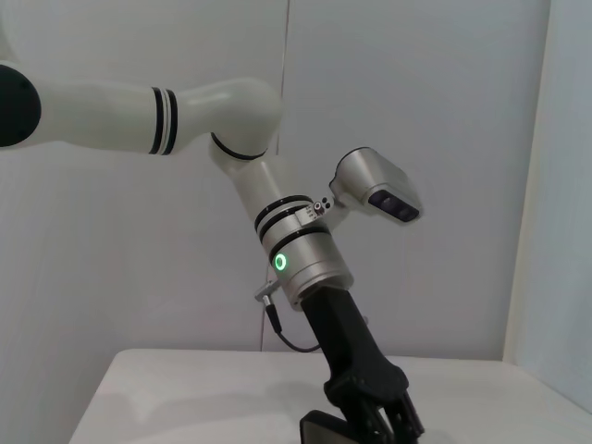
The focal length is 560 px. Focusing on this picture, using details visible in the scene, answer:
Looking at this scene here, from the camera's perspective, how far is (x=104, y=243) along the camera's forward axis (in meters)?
0.732

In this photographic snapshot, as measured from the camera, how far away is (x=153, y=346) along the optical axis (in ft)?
2.509

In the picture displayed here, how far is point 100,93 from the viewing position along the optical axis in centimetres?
40.1

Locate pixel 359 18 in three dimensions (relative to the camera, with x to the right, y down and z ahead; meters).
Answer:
(0.074, -0.268, 0.735)

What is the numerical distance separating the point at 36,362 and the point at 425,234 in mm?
554

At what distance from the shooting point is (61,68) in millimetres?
688

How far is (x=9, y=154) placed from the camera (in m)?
0.693

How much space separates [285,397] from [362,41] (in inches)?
18.22

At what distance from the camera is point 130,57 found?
2.292ft

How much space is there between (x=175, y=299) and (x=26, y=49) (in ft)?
1.177

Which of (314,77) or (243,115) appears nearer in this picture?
(243,115)

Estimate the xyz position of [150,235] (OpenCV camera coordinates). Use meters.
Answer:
(-0.200, 0.016, 0.739)

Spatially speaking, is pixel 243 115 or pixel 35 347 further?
pixel 35 347

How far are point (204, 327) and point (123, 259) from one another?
14.3 centimetres

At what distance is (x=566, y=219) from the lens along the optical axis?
722 millimetres

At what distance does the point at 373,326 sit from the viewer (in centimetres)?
81.0

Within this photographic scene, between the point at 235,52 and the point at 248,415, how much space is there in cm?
44.1

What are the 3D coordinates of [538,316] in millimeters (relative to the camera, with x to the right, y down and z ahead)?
(321, 127, 767)

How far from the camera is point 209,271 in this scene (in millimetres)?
760

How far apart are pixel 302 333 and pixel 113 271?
0.897 ft
